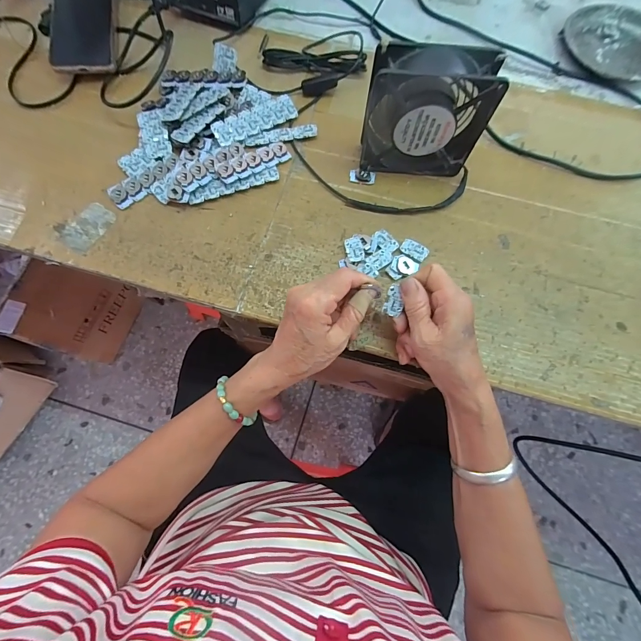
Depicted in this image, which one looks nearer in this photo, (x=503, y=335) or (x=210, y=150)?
(x=503, y=335)

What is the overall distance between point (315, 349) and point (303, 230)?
0.508 feet

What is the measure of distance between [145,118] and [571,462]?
1.382 m

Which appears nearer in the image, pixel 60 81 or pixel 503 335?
pixel 503 335

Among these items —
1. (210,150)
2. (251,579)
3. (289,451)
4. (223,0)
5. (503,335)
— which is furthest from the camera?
(289,451)

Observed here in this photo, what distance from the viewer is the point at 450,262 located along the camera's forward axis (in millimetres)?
364

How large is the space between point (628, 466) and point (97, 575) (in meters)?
1.441

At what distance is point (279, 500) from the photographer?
41.0 centimetres

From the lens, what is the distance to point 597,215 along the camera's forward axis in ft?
1.268

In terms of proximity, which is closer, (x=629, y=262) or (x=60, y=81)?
(x=629, y=262)

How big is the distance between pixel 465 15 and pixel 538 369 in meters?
0.521

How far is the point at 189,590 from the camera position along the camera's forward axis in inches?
8.63

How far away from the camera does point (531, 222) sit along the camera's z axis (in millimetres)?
383

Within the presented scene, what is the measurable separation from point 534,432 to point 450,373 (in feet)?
3.425

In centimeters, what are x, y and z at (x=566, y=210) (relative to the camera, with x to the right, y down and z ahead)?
(28.9, -12.9, 38.6)

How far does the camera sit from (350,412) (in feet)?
3.508

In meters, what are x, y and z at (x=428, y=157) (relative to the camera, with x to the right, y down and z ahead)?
(0.124, -0.186, 0.376)

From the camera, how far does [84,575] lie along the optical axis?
225 millimetres

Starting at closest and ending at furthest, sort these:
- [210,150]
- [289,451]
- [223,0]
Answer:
[210,150]
[223,0]
[289,451]

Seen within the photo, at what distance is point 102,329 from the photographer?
98.4 cm

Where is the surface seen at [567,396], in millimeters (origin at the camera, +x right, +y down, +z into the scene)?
(246, 75, 327)

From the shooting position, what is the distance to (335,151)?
40.6 cm

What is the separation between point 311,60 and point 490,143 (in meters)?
0.255
